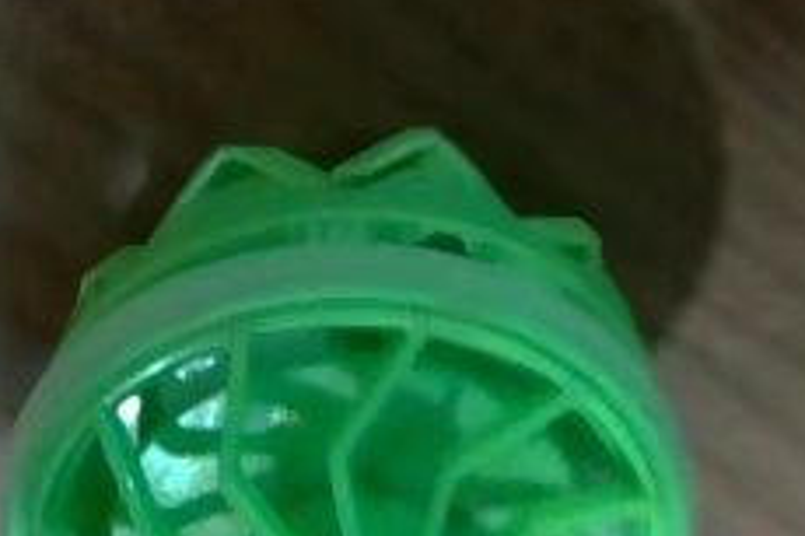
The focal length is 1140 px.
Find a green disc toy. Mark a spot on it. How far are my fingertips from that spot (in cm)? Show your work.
Where the fingertips would meet: at (430, 510), depth: about 9.5 cm
Green disc toy: at (351, 492), depth: about 7.9 cm
Ahead = object depth - fingertip depth = 7.9 - 9.5 = -1.6 cm
Right of the fingertips: about -0.5 cm
Down from the fingertips: about -0.7 cm
Distance = sqrt(ahead^2 + right^2 + down^2) = sqrt((-1.6)^2 + (-0.5)^2 + (-0.7)^2) = 1.8 cm
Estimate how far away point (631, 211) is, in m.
0.101
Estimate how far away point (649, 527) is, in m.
0.084
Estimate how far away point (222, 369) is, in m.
0.079
